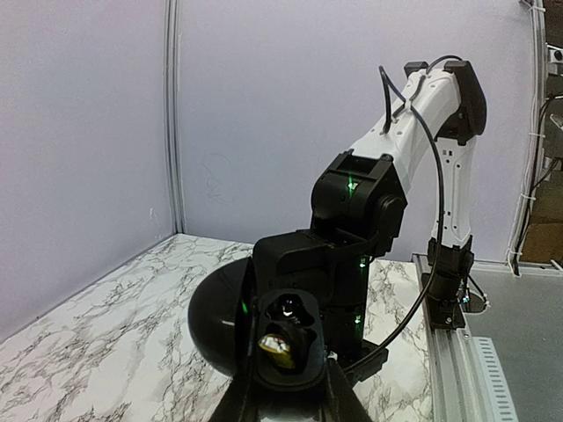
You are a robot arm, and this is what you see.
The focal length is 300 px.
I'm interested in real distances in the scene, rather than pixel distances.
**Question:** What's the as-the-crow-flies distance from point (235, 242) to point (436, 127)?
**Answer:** Point (235, 242) and point (436, 127) sit about 64.3 centimetres from each other.

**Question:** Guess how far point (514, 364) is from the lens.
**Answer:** The camera is separated from point (514, 364) by 34.1 centimetres.

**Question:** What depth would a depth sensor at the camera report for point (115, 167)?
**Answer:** Along the camera's viewing axis, point (115, 167) is 67.2 centimetres out.

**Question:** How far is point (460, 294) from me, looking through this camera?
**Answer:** The estimated depth of point (460, 294) from the camera is 50.7 centimetres.

